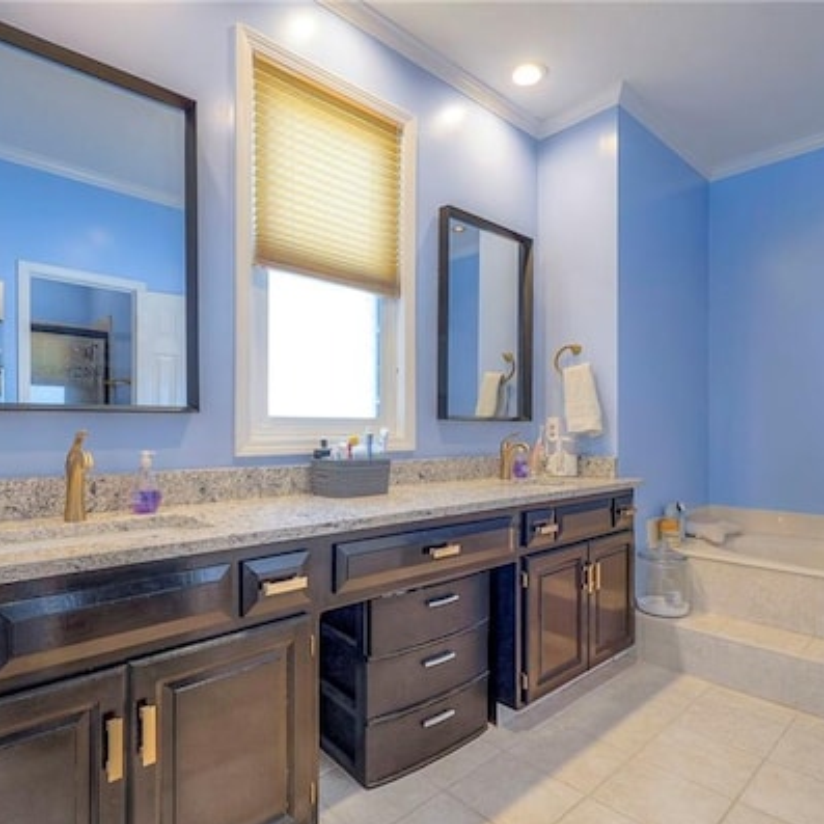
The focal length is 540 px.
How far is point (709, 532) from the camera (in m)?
2.951
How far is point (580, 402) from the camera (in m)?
2.592
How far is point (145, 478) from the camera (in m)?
1.482
